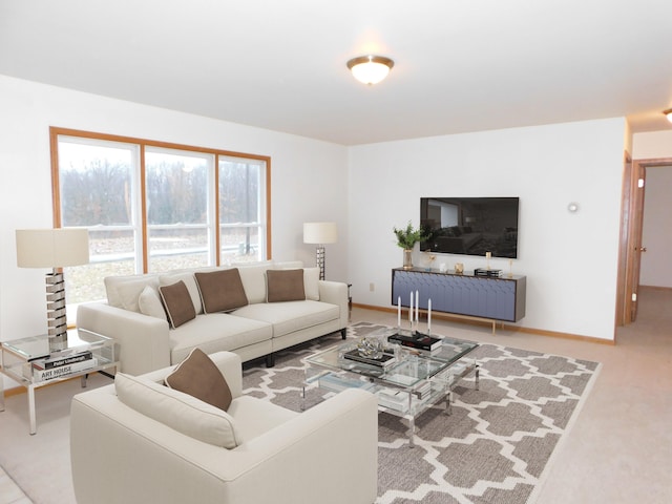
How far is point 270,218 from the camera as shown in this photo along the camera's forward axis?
5883 mm

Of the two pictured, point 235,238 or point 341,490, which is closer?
point 341,490

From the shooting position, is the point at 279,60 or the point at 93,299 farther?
the point at 93,299

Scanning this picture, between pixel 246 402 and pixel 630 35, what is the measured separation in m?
3.05

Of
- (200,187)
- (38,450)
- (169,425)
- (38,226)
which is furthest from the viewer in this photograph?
(200,187)

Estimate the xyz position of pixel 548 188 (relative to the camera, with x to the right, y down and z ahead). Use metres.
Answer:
(2.52, -0.75, 5.43)

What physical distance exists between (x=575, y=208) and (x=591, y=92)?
165 cm

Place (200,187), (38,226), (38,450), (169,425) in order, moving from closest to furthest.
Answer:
(169,425) → (38,450) → (38,226) → (200,187)

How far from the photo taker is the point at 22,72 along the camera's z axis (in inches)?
137

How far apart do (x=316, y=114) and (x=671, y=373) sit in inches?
167

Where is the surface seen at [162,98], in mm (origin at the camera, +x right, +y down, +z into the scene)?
(-1597, -1413, 4211)

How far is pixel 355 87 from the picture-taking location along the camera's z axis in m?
3.83

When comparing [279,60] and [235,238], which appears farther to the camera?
[235,238]

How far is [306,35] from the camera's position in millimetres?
2734

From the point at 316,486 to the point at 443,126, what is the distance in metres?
4.68

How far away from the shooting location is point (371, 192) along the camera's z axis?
6926 mm

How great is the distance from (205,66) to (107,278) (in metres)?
1.97

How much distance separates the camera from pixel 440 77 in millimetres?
3529

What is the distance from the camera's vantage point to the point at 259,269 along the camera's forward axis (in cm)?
507

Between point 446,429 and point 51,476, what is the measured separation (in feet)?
7.85

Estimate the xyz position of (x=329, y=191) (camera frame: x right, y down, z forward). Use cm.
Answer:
(-10, -89, 678)

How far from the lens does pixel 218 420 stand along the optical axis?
1.59 meters

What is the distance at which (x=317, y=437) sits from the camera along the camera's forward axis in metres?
1.74
